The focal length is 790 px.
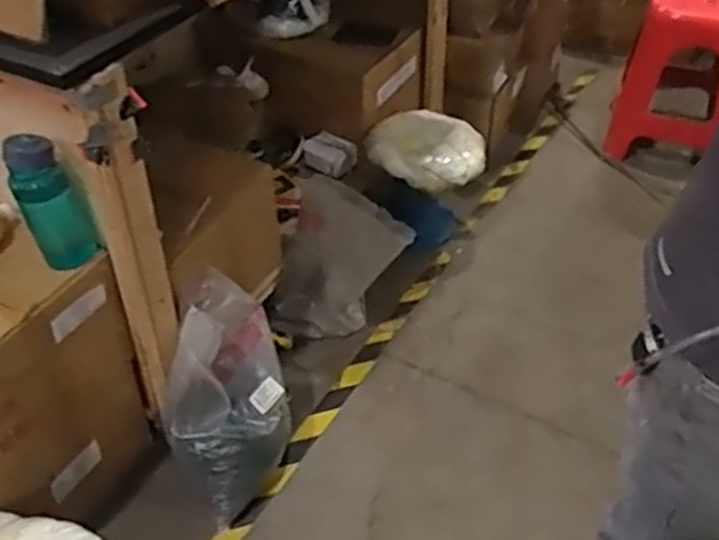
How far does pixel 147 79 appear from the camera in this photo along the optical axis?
2206mm

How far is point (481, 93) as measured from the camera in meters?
2.439

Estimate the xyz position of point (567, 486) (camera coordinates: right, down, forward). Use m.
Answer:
(0.389, 0.406, 1.485)

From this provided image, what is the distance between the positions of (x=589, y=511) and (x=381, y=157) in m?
1.040

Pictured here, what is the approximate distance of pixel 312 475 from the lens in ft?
5.382

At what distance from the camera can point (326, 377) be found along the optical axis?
186.3 centimetres

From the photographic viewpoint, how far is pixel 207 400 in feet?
5.027

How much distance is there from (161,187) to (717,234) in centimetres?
102.3

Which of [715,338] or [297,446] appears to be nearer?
[715,338]

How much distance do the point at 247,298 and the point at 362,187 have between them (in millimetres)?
781

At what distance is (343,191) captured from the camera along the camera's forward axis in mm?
1851

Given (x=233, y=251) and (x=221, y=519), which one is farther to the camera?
(x=233, y=251)

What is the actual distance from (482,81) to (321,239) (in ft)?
2.846

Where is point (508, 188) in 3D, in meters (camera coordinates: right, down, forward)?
(0.475, -0.258, 2.504)

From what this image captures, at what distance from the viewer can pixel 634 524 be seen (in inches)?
39.77

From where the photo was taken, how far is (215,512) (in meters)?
1.574

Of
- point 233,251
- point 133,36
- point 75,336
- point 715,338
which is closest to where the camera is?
point 715,338

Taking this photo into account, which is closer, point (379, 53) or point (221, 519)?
point (221, 519)

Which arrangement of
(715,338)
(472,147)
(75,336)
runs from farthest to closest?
1. (472,147)
2. (75,336)
3. (715,338)

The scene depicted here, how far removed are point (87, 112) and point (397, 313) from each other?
1.092m

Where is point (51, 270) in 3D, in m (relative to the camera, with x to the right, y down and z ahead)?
(-0.490, 0.000, 1.282)

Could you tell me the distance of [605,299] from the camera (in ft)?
6.631

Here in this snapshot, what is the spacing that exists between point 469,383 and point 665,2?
4.520 ft
